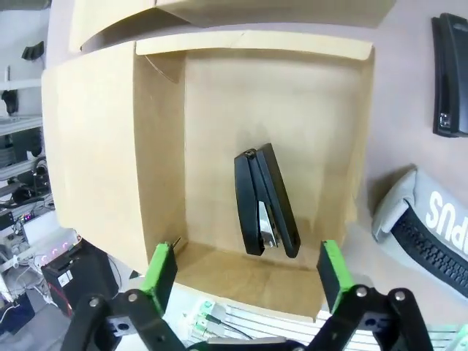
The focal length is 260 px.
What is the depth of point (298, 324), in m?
0.51
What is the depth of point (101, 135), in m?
0.24
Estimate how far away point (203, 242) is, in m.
0.33
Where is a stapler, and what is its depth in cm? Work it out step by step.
Pixel: (265, 201)
Edge pixels: (238, 212), (288, 199)
Size in pixels = √((288 − 238)² + (212 − 199)²) = 52 px
Physical size ≈ 5.2 cm
Depth = focal length × physical size / size in pixels = 260 × 5.2 / 52 = 26.0 cm
